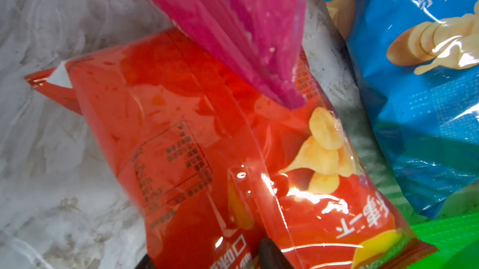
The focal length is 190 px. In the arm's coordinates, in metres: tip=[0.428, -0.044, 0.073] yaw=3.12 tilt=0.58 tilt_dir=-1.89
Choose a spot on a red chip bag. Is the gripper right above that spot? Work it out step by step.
Red chip bag: at (232, 169)
Where the gripper would land: (214, 247)
Error right in the image ~ 0.004 m
Error up in the image ~ 0.038 m
Image right, in the arm's axes = (cos(yaw), sin(yaw)) = (cos(3.12), sin(3.12)) = (-1.000, 0.022)
Image up, in the arm's axes = (-sin(yaw), cos(yaw)) = (-0.022, -1.000)
Move = error right * image right + error up * image up = 0.004 * (-1.000, 0.022) + 0.038 * (-0.022, -1.000) = (-0.005, -0.038) m
New position = tip + move = (0.428, -0.044) + (-0.005, -0.038) = (0.423, -0.082) m
Length of the move = sqrt((-0.005)**2 + (-0.038)**2) = 0.038 m
Lined up (within 0.02 m)? 0.038 >= 0.02, so no
